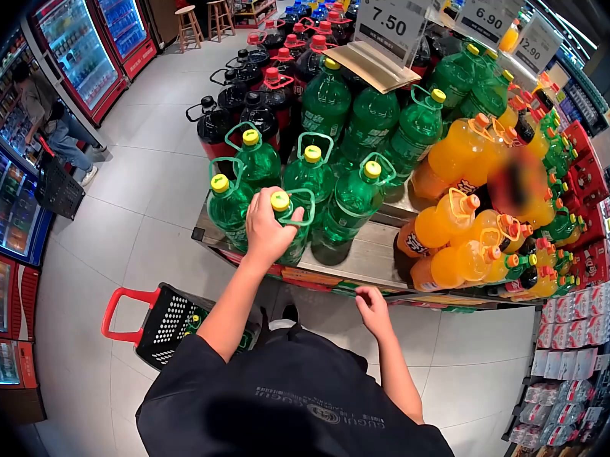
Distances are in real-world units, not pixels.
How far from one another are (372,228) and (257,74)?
1.950ft

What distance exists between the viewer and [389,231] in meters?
0.711

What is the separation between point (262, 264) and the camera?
1.204 ft

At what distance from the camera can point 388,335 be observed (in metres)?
0.446

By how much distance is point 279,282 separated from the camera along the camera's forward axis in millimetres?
1419

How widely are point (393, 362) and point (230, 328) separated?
34.4 centimetres

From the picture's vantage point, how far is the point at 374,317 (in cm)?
47.2

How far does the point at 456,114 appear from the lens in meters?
0.481

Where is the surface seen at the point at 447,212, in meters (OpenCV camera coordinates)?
(0.319, -0.035, 0.452)

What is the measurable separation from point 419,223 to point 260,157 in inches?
16.36

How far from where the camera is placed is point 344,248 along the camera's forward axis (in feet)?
2.242

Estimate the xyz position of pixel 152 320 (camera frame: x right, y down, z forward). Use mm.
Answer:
(-643, 386, 768)

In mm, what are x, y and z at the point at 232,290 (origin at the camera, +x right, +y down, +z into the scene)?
(-122, 105, 370)

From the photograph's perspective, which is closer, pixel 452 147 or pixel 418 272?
pixel 452 147

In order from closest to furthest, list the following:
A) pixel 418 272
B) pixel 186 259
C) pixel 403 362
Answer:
pixel 403 362 < pixel 418 272 < pixel 186 259

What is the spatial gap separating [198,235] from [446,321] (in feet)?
5.725

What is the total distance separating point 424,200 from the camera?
2.097ft

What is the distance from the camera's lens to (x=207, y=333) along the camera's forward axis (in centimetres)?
36.4

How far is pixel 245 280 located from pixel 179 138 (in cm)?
179.8

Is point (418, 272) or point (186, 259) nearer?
point (418, 272)

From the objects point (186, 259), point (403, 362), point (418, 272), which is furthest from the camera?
point (186, 259)

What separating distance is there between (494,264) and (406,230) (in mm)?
285
